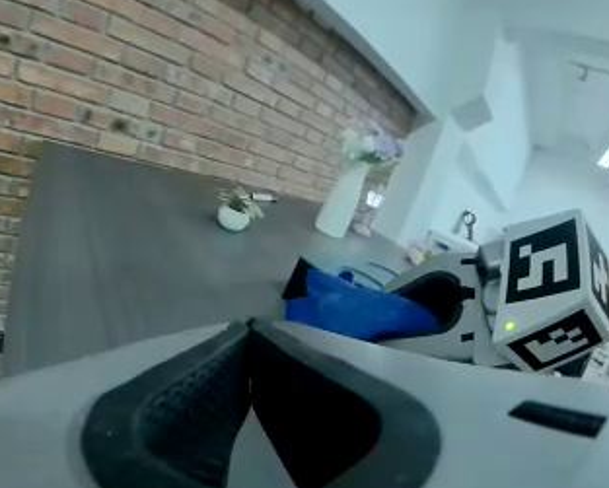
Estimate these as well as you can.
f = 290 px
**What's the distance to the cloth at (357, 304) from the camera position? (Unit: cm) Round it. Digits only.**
26

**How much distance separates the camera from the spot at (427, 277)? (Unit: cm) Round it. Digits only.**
28

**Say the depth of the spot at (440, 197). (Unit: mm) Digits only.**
1946

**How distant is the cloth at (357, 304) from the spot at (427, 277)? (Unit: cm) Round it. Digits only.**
7

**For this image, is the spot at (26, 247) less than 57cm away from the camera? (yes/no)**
Yes

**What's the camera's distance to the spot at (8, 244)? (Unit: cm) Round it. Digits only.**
56

